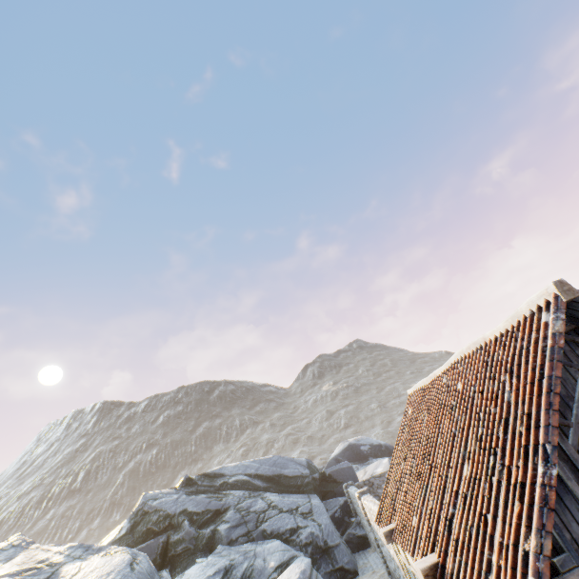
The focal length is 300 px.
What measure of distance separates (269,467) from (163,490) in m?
7.25

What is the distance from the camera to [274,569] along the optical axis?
11.3 meters

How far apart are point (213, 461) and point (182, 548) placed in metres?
65.1

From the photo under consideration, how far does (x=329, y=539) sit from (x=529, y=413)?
15.8 m

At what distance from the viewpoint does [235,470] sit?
21506 mm

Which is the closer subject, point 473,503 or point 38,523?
point 473,503

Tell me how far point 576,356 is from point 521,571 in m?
3.11

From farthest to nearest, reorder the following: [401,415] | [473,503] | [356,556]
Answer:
[401,415]
[356,556]
[473,503]

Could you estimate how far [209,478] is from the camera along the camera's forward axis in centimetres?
2100

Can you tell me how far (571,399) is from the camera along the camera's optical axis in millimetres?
4343

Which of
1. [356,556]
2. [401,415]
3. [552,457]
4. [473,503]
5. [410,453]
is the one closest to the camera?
[552,457]

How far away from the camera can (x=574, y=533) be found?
362 centimetres

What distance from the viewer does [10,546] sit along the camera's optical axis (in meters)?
13.3

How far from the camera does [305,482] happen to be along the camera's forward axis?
2084 cm

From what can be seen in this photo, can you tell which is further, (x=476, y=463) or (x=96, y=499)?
(x=96, y=499)

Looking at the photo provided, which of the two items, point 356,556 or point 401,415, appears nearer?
point 356,556

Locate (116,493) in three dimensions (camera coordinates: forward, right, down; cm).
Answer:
(6853, -3934, 4672)

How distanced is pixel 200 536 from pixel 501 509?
17.7m

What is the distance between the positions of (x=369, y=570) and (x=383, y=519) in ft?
29.8

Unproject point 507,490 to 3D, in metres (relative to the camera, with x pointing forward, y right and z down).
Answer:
(3.94, 2.84, 2.64)

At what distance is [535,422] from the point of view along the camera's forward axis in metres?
3.84

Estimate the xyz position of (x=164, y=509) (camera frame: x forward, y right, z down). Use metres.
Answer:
(17.53, -7.29, 12.84)

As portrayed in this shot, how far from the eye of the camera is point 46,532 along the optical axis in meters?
62.6
